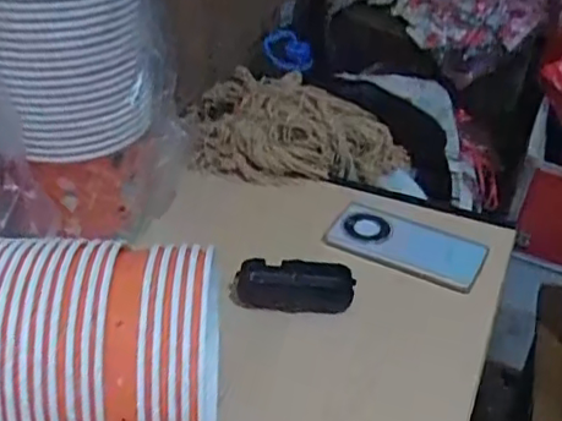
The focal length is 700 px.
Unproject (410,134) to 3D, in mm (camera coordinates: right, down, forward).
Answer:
(223, -131, 1201)

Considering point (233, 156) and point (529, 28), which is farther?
point (529, 28)

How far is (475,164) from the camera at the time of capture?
1.218 metres

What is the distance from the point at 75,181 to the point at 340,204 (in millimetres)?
328

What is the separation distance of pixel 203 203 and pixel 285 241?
0.116 metres

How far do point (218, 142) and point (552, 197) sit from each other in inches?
27.89

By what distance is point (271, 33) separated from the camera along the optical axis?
4.814 ft

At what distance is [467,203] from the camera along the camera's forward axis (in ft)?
3.917

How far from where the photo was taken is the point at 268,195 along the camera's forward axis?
0.850 metres

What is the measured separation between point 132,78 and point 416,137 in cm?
68.7

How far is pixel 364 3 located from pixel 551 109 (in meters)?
0.437

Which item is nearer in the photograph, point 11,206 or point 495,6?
point 11,206

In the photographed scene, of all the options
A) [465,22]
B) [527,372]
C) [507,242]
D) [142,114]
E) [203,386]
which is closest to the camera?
[203,386]

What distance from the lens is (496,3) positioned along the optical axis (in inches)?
61.00

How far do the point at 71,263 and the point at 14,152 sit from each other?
13.9cm

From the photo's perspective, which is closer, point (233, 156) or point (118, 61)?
point (118, 61)

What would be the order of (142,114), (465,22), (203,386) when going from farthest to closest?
(465,22) → (142,114) → (203,386)

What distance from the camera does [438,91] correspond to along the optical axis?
4.398 feet

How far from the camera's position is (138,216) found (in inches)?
28.53

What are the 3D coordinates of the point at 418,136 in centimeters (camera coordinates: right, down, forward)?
(23.5, -12.6, 119.8)

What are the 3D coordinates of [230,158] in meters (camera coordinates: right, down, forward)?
(-0.059, -0.061, 0.828)

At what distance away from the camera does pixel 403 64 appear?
60.84 inches

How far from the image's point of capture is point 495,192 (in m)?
1.261
